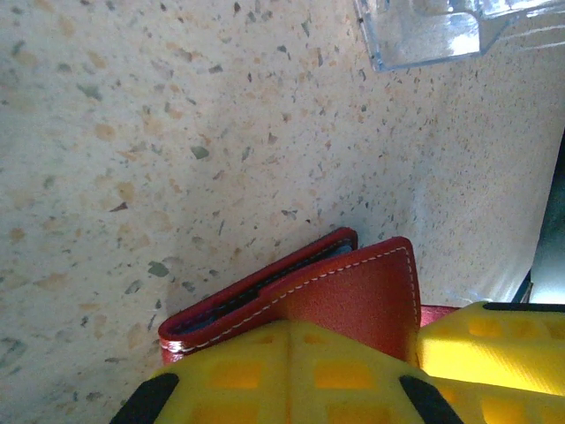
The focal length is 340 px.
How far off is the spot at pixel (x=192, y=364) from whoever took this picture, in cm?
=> 6.6 cm.
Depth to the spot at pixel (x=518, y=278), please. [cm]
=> Estimated at 46.5 cm.
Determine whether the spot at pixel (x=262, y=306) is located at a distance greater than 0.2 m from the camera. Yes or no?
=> no
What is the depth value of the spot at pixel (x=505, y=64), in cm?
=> Maybe 21.6 cm.
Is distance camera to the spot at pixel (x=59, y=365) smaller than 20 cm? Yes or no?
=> yes
